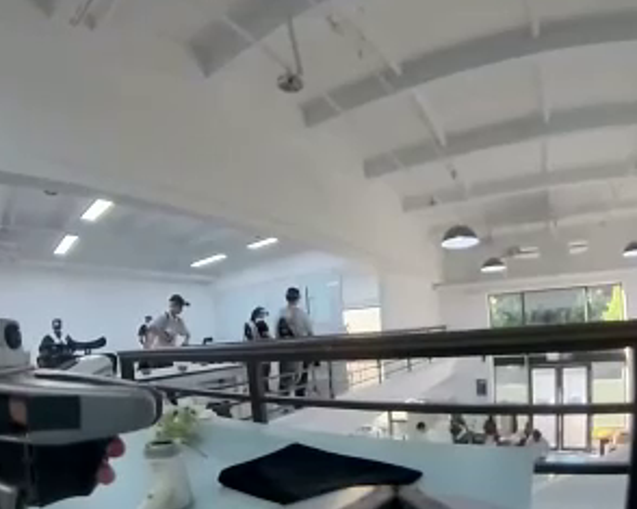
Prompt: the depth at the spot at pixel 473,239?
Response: 12.9 feet.

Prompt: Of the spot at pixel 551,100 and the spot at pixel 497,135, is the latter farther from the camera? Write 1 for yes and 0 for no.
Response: 1

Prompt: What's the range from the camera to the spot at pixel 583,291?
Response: 14.4 feet.

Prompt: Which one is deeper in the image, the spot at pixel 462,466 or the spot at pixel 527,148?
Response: The spot at pixel 527,148.

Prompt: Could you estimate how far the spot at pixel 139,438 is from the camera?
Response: 2.9 feet.

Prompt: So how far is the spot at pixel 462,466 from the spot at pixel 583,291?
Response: 18.8 feet.

